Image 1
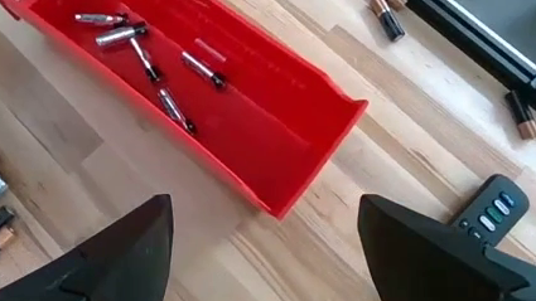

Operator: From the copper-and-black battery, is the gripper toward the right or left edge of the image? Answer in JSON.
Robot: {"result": "right"}
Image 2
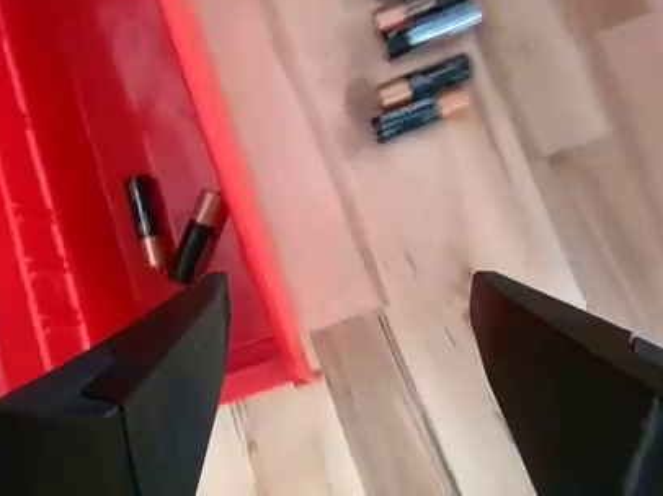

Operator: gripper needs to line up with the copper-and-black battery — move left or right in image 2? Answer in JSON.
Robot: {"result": "right"}
